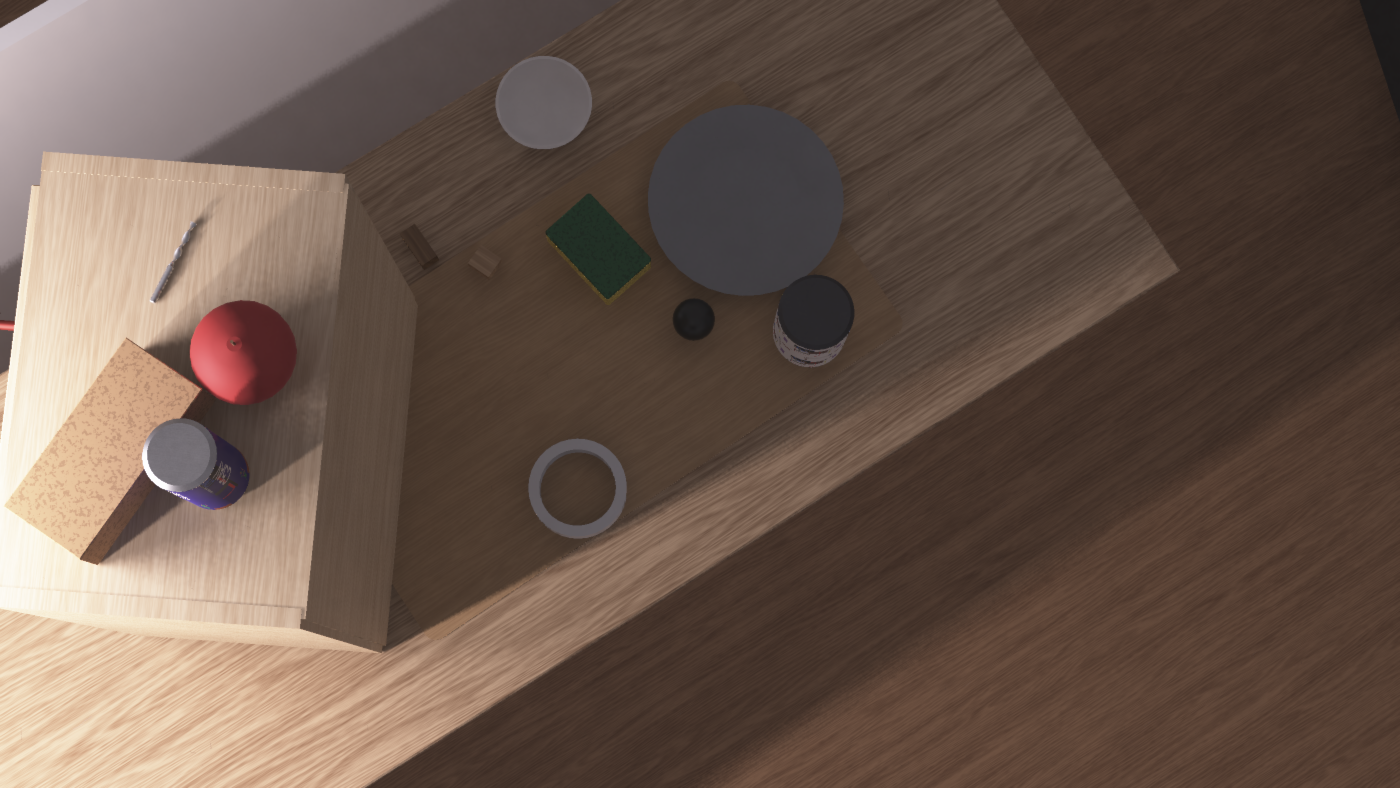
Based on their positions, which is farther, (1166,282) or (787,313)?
(1166,282)

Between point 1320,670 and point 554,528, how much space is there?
128.4cm

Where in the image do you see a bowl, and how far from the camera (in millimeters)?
(543, 102), 2260 millimeters

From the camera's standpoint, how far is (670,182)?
2.238 m

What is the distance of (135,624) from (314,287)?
35.3cm

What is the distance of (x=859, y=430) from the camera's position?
221.7 centimetres

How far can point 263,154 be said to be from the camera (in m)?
2.770

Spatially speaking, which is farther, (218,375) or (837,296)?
(837,296)

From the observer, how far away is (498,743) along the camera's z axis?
2930 mm

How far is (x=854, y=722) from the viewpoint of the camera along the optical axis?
115.81 inches

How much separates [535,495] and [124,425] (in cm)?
59.4

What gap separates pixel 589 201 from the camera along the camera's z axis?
7.243 ft

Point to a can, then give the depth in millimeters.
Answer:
(195, 464), 1566 millimeters

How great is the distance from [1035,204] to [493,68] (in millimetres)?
995

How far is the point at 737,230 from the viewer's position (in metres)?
2.239

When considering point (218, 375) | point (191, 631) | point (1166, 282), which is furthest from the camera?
point (1166, 282)

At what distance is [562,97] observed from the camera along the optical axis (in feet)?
7.418

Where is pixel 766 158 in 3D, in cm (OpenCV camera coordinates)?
(6.8, -24.1, 225.2)

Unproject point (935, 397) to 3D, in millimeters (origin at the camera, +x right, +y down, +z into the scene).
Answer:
(238, 4, 2223)
